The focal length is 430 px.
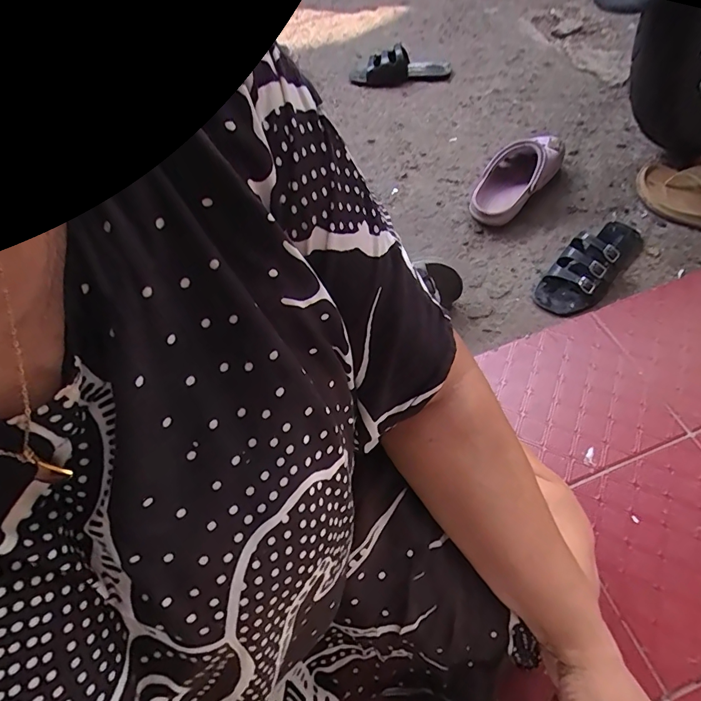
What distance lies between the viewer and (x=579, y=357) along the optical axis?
592 millimetres

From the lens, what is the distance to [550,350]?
60.3 cm

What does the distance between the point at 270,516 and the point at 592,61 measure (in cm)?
104.9

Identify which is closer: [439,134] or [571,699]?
[571,699]

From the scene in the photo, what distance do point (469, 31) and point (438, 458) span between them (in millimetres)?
1088

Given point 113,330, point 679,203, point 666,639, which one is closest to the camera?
point 113,330

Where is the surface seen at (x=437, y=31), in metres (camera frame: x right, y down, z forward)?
(0.203, -0.746, 1.017)

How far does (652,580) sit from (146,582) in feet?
1.70

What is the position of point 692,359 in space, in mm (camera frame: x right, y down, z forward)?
(459, 12, 583)

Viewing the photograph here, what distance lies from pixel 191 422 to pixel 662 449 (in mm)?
570

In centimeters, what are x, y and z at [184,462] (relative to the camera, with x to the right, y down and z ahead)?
(-7.2, 4.8, 18.8)

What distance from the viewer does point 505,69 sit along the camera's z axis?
36.43 inches

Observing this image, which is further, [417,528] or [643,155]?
[643,155]

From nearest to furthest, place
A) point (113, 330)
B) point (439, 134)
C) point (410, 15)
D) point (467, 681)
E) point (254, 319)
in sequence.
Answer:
1. point (113, 330)
2. point (254, 319)
3. point (467, 681)
4. point (439, 134)
5. point (410, 15)

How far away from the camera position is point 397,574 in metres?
0.34

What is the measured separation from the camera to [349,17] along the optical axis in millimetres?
1126

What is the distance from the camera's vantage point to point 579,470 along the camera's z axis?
52.9 centimetres

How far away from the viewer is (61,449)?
17.0cm

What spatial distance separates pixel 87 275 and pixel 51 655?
15.0 cm

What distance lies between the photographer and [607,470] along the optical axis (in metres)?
0.52

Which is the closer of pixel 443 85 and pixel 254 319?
pixel 254 319

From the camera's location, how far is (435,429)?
1.013 ft

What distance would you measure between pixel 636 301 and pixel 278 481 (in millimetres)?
656
